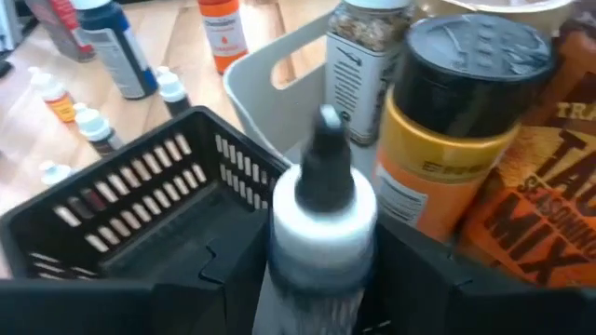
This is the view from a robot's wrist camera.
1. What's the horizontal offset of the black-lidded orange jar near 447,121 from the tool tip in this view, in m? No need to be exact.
Right: 0.04 m.
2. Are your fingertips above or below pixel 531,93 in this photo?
Below.
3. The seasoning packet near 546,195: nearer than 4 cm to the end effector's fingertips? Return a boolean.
False
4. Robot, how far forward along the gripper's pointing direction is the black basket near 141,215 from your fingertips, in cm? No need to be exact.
7 cm.
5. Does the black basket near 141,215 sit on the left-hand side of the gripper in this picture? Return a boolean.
True
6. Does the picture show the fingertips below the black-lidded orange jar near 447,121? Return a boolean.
True.
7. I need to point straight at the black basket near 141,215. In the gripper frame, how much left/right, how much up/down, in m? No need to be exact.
Left: 0.11 m / down: 0.04 m.
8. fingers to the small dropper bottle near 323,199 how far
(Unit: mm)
34 mm.
